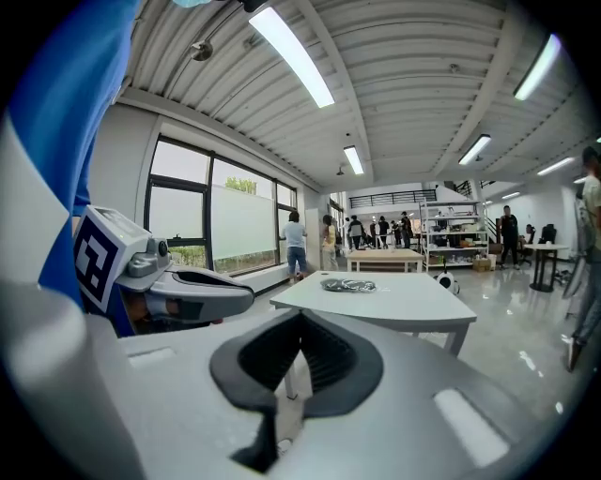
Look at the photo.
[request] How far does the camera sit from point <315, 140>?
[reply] 2.43 m.
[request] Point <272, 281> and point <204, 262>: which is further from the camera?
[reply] Point <272, 281>.
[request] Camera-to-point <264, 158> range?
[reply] 2.70 m.
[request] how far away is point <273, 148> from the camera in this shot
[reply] 2.66 m.
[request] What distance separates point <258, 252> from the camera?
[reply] 3.07 m.
